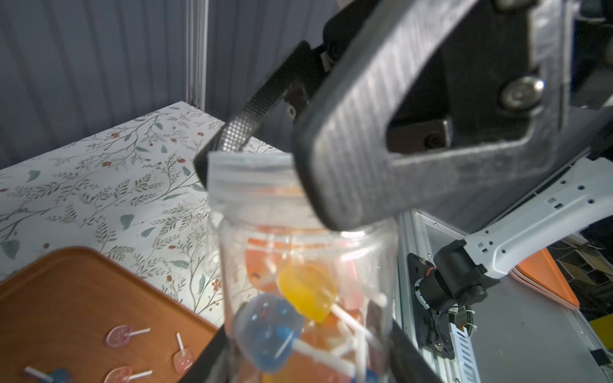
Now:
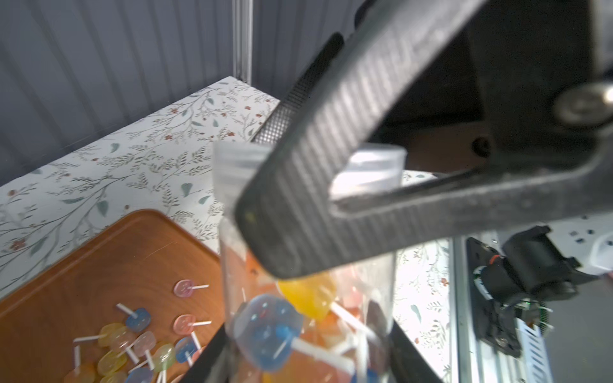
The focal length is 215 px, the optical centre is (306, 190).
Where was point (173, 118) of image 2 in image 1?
[113, 143]
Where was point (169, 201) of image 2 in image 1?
[104, 235]
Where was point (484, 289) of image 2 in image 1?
[423, 299]
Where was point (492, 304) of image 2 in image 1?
[430, 312]
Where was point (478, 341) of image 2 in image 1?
[421, 349]
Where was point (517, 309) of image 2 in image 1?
[450, 314]
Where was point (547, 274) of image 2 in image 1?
[464, 279]
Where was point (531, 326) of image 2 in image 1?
[461, 328]
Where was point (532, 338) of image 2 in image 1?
[462, 339]
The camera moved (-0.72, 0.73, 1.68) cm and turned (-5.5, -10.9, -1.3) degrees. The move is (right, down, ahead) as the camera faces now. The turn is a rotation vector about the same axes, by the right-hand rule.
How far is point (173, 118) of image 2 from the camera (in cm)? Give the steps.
Same point in image 1: (113, 143)
Lens distortion: small
Without the rotation = (113, 143) rotated by (5.5, 10.9, 1.3) degrees = (174, 125)
Disparity in y = 125 - 118 = 7 px, too small to triangulate
Depth by eye: about 48.8 cm
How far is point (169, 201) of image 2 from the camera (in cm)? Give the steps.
Same point in image 1: (104, 235)
Lens distortion: small
Without the rotation = (104, 235) rotated by (5.5, 10.9, 1.3) degrees = (171, 206)
Disparity in y = 206 - 201 = 5 px, too small to triangulate
Depth by eye: about 36.6 cm
